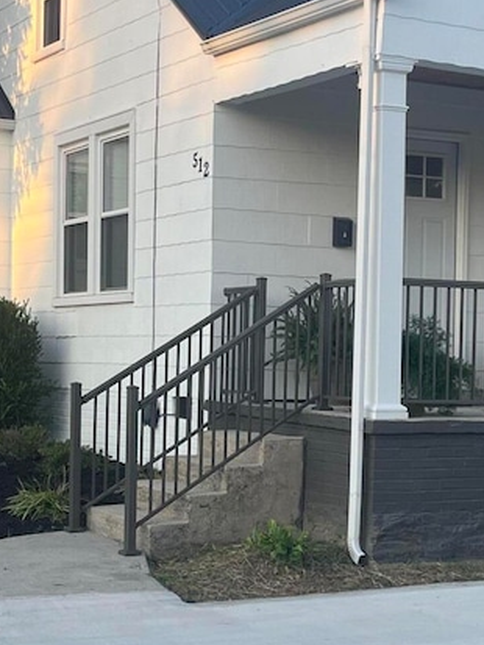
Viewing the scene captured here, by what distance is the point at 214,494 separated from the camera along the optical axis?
9.66 m

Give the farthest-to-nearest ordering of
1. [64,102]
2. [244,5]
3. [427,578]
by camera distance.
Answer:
[64,102], [244,5], [427,578]

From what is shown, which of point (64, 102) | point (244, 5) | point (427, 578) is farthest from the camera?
point (64, 102)

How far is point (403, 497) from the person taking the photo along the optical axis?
942cm

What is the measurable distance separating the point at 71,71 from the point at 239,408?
5423mm

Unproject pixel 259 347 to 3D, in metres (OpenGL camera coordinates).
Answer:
(0.14, -0.19, -10.48)

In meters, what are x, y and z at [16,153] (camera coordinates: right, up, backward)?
(-2.42, 1.81, -15.25)

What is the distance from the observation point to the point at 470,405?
9708 millimetres

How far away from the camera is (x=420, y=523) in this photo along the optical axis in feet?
31.1

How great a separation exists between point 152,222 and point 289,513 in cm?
336

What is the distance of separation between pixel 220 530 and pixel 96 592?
1.57m

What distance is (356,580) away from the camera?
29.6 feet

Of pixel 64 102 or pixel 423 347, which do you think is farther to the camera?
pixel 64 102

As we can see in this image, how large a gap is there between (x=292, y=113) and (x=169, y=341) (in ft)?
7.23

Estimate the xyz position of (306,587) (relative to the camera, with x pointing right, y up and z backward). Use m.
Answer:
(0.41, -1.70, -8.84)

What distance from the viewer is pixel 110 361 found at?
1300 cm

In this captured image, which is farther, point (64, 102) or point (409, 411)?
point (64, 102)

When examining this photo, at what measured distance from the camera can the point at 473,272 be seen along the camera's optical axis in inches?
487

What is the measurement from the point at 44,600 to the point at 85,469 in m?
3.49

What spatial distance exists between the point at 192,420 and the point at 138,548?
243 centimetres

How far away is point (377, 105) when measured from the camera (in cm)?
938

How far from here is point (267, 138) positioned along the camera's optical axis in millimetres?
11505

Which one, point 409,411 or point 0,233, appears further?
point 0,233
